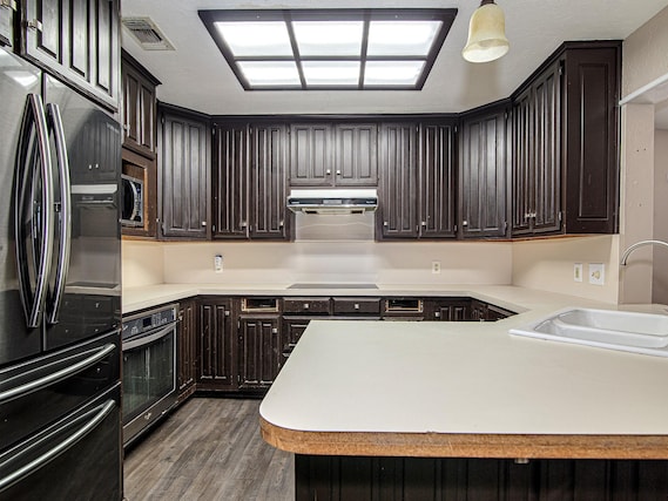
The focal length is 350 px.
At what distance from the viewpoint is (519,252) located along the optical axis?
3.35 meters

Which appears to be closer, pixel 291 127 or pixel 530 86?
pixel 530 86

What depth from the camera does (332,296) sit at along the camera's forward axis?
9.99 feet

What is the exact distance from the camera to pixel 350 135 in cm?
330

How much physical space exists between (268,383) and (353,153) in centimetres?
219

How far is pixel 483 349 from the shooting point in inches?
44.8

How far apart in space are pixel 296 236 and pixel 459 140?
5.92 ft

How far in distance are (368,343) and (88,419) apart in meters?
1.15

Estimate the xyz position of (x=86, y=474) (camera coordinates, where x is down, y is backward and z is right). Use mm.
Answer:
(873, -1419, -962)

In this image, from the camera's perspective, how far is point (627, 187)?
6.53 ft

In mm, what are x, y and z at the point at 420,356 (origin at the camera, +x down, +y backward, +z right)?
(323, -1074, 267)

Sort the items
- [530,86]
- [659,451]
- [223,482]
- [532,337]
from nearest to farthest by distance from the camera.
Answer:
[659,451]
[532,337]
[223,482]
[530,86]

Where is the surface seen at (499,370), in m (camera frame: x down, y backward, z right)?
(0.32, -0.94, 0.45)

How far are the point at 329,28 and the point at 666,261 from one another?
3317 millimetres

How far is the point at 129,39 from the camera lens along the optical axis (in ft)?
7.11

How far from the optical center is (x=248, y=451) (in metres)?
2.30

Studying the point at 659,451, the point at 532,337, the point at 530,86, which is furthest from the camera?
the point at 530,86

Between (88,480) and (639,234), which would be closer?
(88,480)

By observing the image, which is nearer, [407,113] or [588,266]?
[588,266]

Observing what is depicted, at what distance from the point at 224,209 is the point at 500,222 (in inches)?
97.1

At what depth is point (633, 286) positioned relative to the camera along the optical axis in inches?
79.9

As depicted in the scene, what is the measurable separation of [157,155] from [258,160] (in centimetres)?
83

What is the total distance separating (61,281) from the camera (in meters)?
1.23
